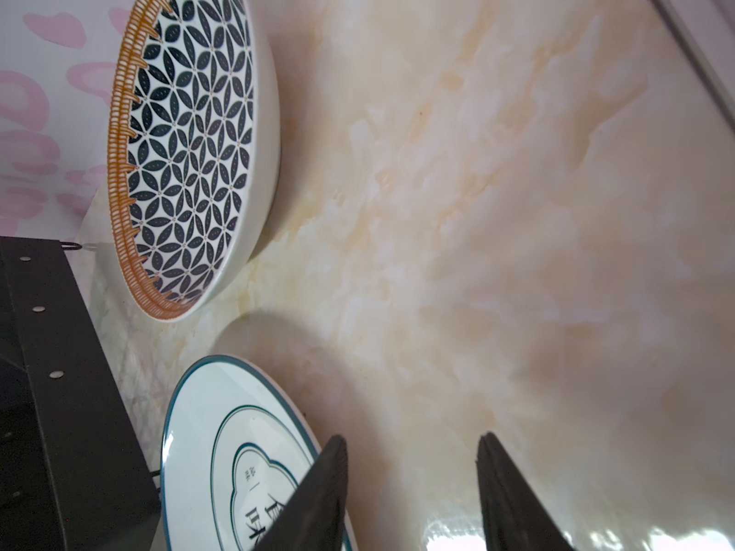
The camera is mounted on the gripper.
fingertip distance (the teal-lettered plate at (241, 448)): 174 mm.
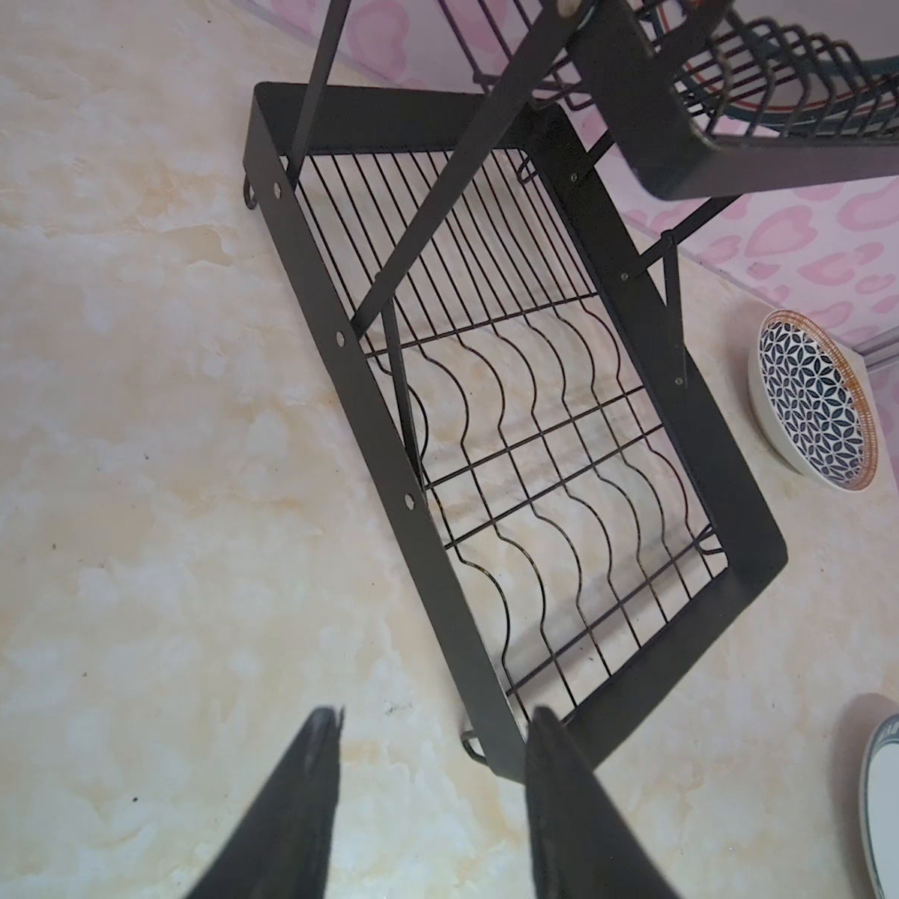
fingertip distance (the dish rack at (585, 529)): 319 mm.
